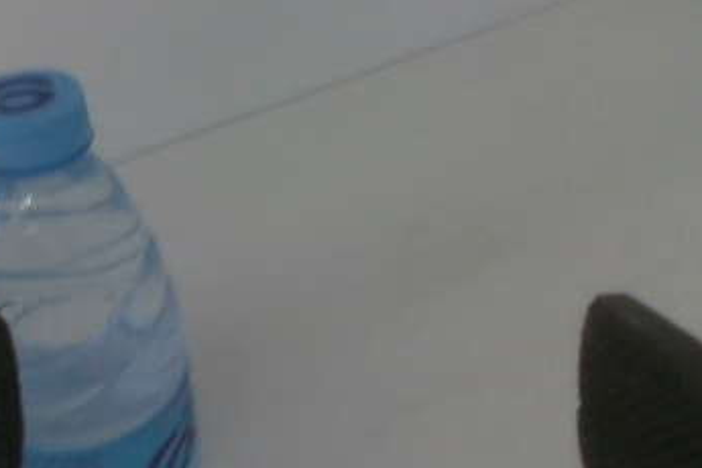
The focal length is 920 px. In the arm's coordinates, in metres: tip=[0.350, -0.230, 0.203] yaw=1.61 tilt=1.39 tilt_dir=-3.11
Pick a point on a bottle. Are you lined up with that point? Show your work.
Bottle: pixel (60, 261)
Where the gripper would land if lowered vertically: below the image
Offset right in the image ≈ -0.061 m
Offset up in the image ≈ 0.106 m
Image right, in the arm's axes = (cos(yaw), sin(yaw)) = (cos(1.61), sin(1.61)) = (-0.039, 0.999)
Image up, in the arm's axes = (-sin(yaw), cos(yaw)) = (-0.999, -0.039)
Move = offset right × image right + offset up × image up = -0.061 × (-0.039, 0.999) + 0.106 × (-0.999, -0.039) = (-0.104, -0.065) m
Target = tip + move = (0.350, -0.230) + (-0.104, -0.065) = (0.246, -0.295) m
Length of the move = √((-0.104)² + (-0.065)²) = 0.123 m
Lined up (within 0.02 m)? 0.123 ≥ 0.02, so no
